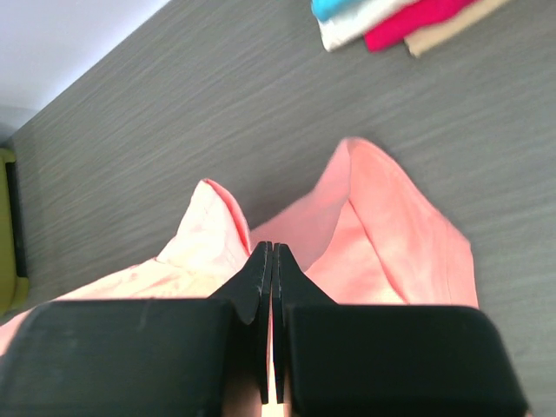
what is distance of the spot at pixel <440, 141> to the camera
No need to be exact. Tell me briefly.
Looks like 30 cm.
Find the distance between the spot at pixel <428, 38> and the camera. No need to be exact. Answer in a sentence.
I'd say 29 cm.
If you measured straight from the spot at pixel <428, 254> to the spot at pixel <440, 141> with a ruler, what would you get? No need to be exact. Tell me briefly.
~10 cm
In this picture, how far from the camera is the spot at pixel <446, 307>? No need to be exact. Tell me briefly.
Maybe 3 cm.
